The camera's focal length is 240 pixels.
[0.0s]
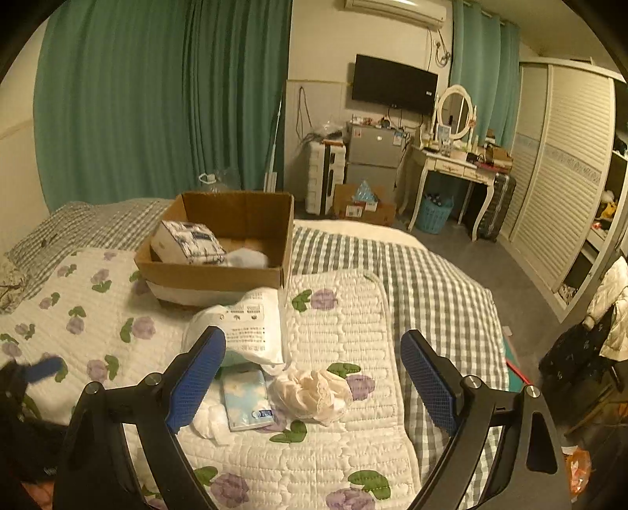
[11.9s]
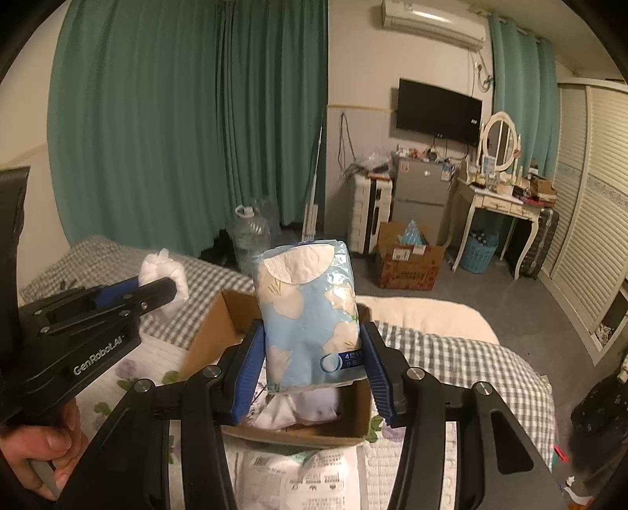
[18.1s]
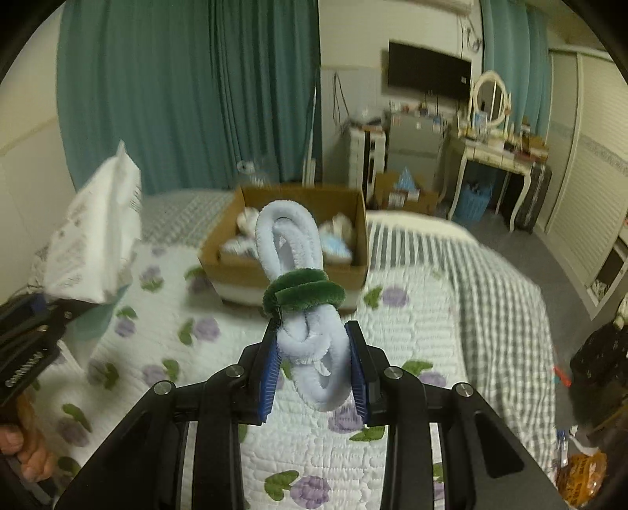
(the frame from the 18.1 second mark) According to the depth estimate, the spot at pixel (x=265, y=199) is 42.1cm from the camera.
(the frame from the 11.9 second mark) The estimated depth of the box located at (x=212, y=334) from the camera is 29.8cm.
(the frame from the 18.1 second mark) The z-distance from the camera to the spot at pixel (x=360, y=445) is 21.7cm.
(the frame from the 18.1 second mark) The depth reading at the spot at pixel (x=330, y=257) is 33.7cm.
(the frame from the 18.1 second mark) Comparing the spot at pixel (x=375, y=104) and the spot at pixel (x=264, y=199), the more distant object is the spot at pixel (x=375, y=104).
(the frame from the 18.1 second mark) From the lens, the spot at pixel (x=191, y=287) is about 38.7cm away.
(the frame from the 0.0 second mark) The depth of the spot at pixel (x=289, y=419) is 24.7cm.
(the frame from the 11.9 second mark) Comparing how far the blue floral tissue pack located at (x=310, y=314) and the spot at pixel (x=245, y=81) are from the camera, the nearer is the blue floral tissue pack located at (x=310, y=314).
